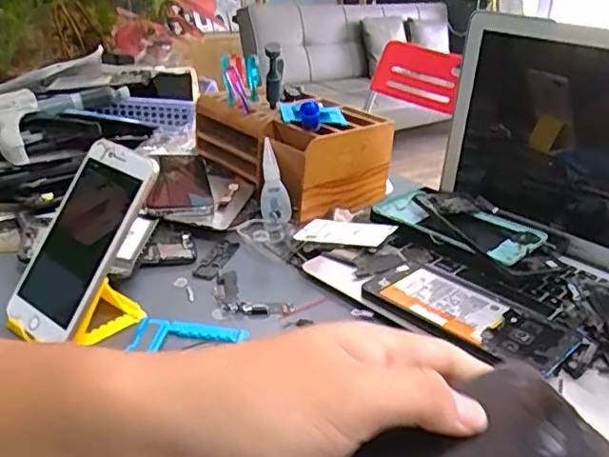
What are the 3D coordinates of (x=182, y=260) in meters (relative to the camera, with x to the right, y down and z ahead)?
(-0.116, 0.030, 0.561)

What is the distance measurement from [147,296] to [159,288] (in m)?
0.014

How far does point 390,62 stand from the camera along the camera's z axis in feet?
4.776

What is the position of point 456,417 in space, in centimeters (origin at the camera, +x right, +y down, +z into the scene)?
(6.2, 7.7, 24.3)

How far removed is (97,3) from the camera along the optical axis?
1089mm

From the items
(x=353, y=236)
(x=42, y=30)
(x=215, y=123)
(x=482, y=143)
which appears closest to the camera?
(x=353, y=236)

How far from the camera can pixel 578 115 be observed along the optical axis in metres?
1.130

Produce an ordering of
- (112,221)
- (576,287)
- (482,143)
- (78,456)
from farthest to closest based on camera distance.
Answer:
1. (482,143)
2. (576,287)
3. (112,221)
4. (78,456)

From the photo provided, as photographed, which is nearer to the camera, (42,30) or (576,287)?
(576,287)

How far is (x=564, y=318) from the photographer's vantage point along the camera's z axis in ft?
1.582

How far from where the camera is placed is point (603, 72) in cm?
109.1

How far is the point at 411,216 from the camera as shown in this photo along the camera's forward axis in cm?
62.3

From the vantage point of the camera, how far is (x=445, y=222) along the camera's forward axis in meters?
0.596

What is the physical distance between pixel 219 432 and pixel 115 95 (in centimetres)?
68.3

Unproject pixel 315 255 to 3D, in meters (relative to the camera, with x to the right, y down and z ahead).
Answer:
(0.011, 0.027, 0.579)

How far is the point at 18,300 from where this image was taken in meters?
0.465

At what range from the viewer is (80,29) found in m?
1.129

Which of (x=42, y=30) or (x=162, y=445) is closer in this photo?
(x=162, y=445)

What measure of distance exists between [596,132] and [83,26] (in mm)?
1001

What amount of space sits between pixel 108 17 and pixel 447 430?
1.110 metres

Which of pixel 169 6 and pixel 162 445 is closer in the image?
pixel 162 445

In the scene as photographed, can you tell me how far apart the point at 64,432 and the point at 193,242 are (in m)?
0.364
